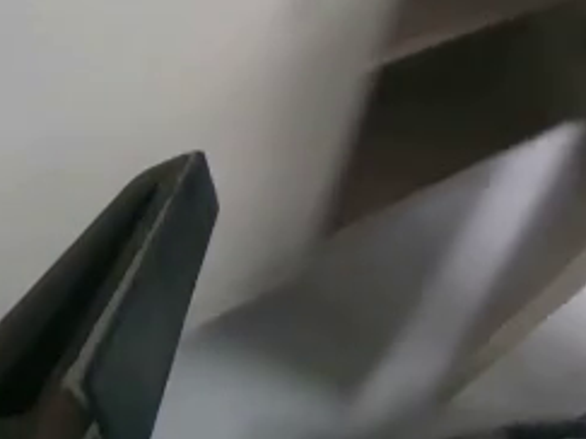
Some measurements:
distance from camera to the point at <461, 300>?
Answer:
Seen from the camera, the point at <461, 300> lies at a depth of 34.7 in.
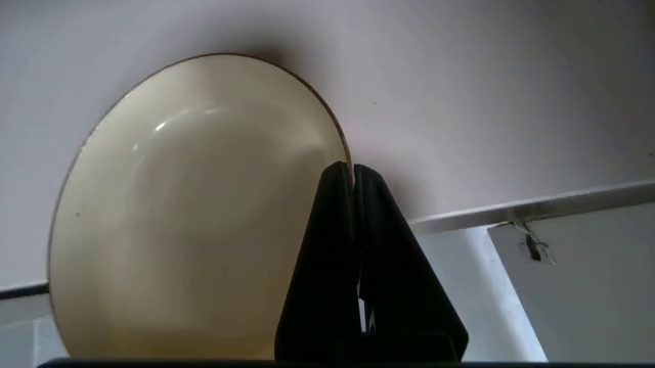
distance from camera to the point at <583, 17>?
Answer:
Seen from the camera, the point at <583, 17> lies at a depth of 6.2 in.
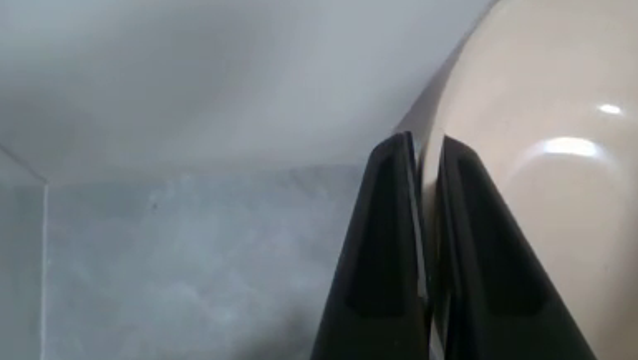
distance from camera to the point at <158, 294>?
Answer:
Seen from the camera, the point at <158, 294> lies at a depth of 29.7 in.
